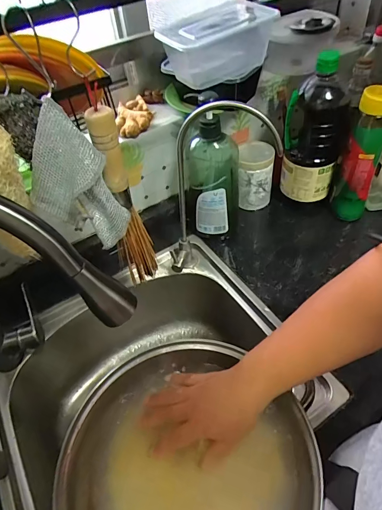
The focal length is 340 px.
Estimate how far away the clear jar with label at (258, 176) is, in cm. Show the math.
Opposite edges: (257, 141), (255, 211)
Physical size ≈ 14.9 cm
Apparent size = √((257 - 255)² + (211 - 141)²) = 70 px
Depth = focal length · physical size / apparent size = 340 · 14.9 / 70 = 72.4 cm
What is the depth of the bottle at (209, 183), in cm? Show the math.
Opposite edges: (212, 114), (212, 236)
Physical size ≈ 22.8 cm
Apparent size = 236 - 114 = 122 px
Depth = focal length · physical size / apparent size = 340 · 22.8 / 122 = 63.5 cm
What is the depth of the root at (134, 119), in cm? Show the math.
Opposite edges: (136, 95), (136, 137)
Physical size ≈ 7.4 cm
Apparent size = 137 - 95 = 42 px
Depth = focal length · physical size / apparent size = 340 · 7.4 / 42 = 59.9 cm
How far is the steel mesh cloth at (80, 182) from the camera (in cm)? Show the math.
Opposite edges: (35, 133), (125, 235)
Physical size ≈ 14.5 cm
Apparent size = √((125 - 35)² + (235 - 133)²) = 136 px
Depth = focal length · physical size / apparent size = 340 · 14.5 / 136 = 36.2 cm
